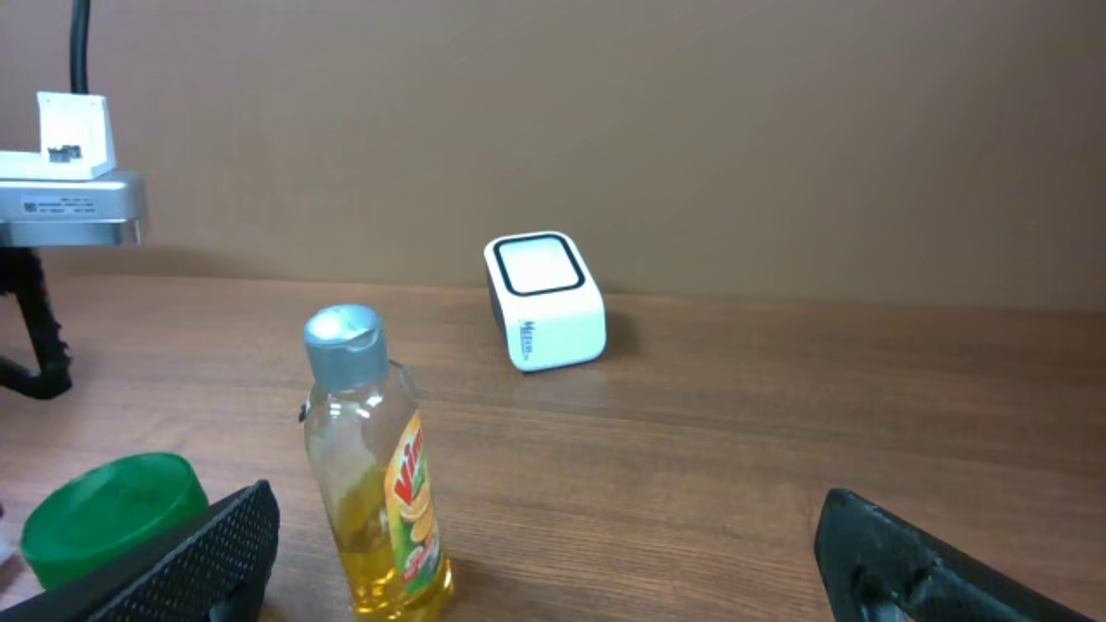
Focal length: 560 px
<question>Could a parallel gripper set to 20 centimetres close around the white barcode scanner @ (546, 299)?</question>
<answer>Yes.</answer>
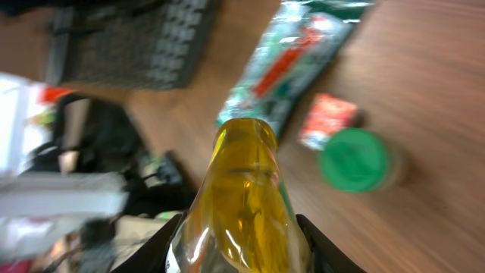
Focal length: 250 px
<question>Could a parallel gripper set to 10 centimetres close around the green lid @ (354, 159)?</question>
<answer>Yes.</answer>
